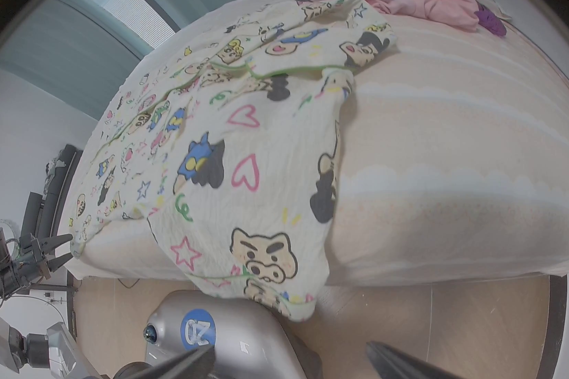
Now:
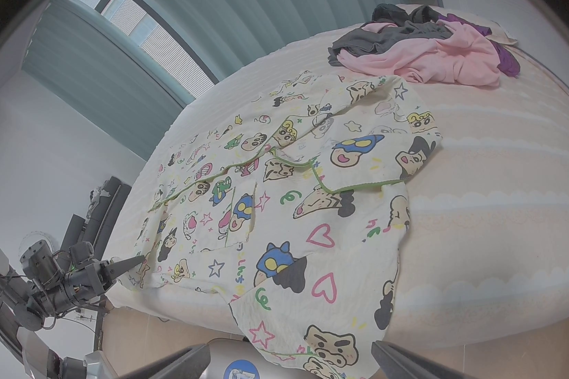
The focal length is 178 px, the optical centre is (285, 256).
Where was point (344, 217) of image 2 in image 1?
[276, 101]
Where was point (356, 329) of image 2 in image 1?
[289, 225]
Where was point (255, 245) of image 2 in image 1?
[179, 151]
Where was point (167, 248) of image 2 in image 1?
[106, 189]
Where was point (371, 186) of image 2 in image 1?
[310, 71]
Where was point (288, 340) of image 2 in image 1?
[218, 260]
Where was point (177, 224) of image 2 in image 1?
[117, 161]
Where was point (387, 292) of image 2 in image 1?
[324, 170]
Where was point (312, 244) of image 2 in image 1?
[232, 125]
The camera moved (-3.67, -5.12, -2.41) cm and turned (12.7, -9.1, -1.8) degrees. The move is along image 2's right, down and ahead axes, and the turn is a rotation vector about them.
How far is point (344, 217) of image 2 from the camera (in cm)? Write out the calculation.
Same point in image 1: (276, 101)
Lens distortion: too large to triangulate
Depth by eye ≈ 14.5 cm
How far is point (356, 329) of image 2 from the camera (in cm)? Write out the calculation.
Same point in image 1: (289, 225)
Lens distortion: too large to triangulate
Depth by eye ≈ 12.6 cm
